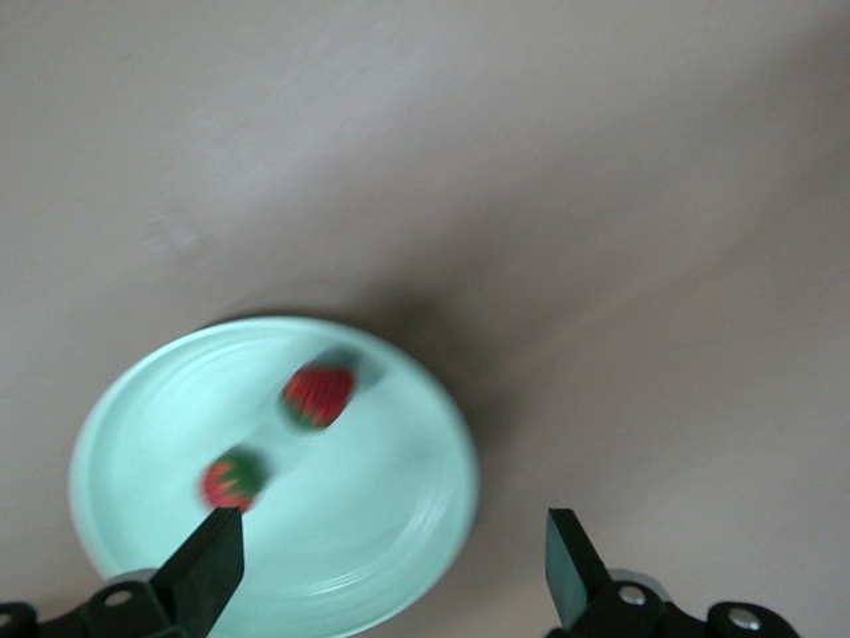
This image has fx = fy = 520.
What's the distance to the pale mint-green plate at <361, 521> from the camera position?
29.7 cm.
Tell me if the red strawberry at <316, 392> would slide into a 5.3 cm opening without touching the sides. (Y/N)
Y.
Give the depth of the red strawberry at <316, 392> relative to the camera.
24.9 cm.
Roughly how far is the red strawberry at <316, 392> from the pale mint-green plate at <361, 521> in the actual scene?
9.5 cm.
